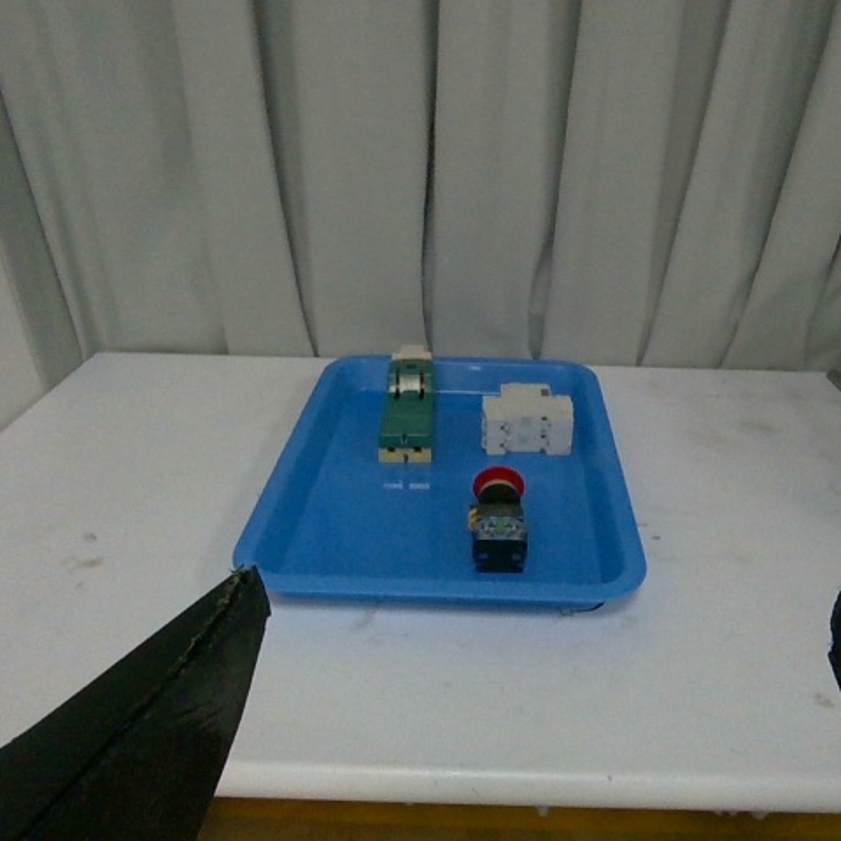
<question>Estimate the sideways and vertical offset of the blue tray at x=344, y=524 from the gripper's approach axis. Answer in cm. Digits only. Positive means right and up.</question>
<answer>[-10.5, -25.1]</answer>
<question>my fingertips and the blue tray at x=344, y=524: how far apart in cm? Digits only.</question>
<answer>43.3</answer>
